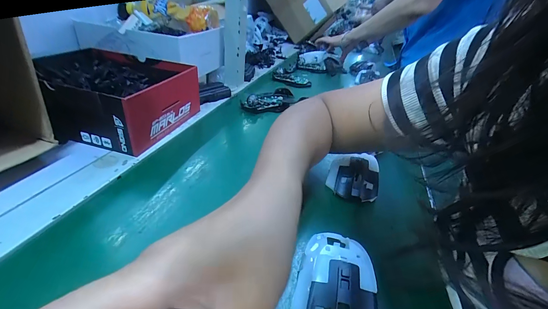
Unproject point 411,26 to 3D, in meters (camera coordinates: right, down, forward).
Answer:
(0.409, -0.379, 0.796)

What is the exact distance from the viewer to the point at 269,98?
1.977 ft

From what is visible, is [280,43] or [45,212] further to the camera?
[280,43]

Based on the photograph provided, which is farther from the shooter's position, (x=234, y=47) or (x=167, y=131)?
(x=234, y=47)

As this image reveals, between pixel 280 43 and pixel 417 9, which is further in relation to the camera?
pixel 280 43

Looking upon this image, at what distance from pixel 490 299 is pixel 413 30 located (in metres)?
0.84

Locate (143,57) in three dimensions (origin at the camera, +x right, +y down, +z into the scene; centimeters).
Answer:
(-25.3, -18.6, 51.8)

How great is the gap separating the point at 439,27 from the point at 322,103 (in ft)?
2.10

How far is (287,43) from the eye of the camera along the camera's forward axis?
3.649 feet

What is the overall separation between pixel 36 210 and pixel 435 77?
0.43 m

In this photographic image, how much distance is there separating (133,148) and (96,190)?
0.08 metres

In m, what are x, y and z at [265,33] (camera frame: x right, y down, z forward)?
(-0.035, -0.523, 1.159)

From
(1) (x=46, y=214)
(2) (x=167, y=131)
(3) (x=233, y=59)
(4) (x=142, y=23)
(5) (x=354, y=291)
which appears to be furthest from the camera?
(3) (x=233, y=59)

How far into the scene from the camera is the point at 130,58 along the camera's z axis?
1.736 ft

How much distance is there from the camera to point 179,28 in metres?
0.61

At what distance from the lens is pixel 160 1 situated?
23.59 inches

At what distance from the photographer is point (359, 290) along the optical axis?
218mm

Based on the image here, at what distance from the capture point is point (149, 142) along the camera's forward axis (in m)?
0.41

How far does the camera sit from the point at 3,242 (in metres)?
0.26

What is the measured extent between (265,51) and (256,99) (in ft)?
1.69

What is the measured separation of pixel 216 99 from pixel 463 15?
2.231 feet

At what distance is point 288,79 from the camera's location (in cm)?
73.1

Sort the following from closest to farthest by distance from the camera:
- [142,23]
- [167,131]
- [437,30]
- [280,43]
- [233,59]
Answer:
[167,131] → [142,23] → [233,59] → [437,30] → [280,43]
